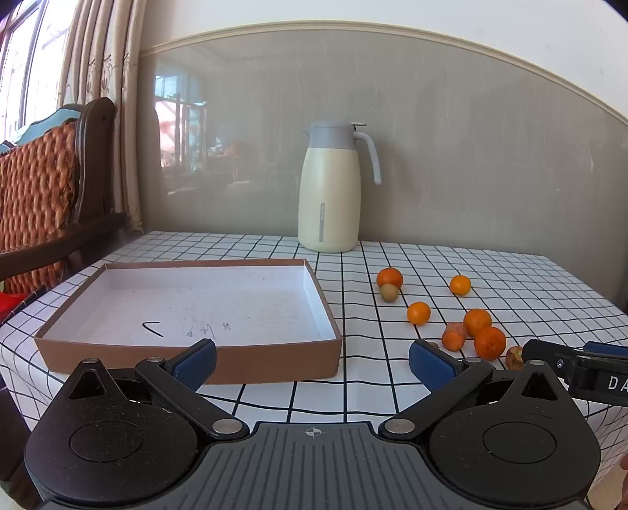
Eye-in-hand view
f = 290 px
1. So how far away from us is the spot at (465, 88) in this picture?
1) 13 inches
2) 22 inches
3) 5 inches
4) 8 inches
2) 22 inches
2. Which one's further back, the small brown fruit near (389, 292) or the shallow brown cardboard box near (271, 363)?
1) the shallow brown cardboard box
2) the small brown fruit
2) the small brown fruit
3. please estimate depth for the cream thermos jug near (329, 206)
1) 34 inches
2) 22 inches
2) 22 inches
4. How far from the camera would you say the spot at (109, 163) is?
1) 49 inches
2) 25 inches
2) 25 inches
